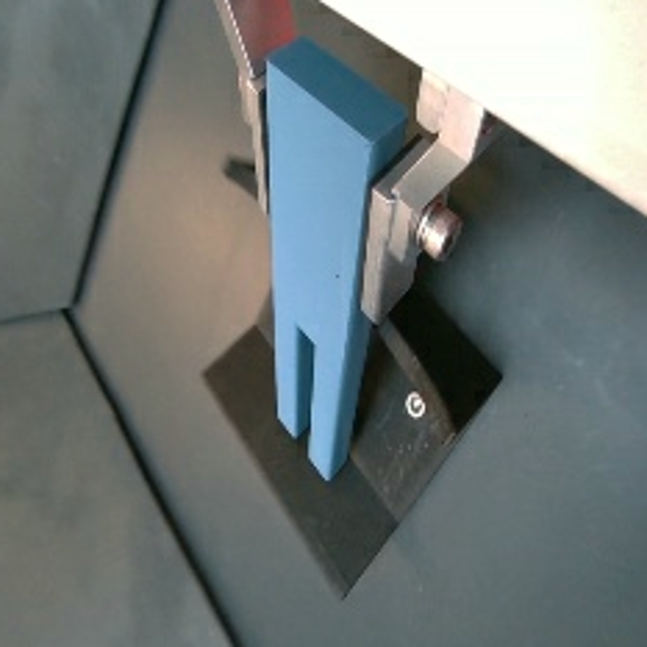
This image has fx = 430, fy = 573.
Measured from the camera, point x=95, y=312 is 370 millimeters away.
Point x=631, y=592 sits 178 millimeters from the camera.
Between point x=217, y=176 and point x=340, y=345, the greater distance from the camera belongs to point x=217, y=176.
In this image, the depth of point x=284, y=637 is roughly 281 millimeters.
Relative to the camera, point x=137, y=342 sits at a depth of 342 millimeters.
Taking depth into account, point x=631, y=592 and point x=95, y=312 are 387 millimeters apart.
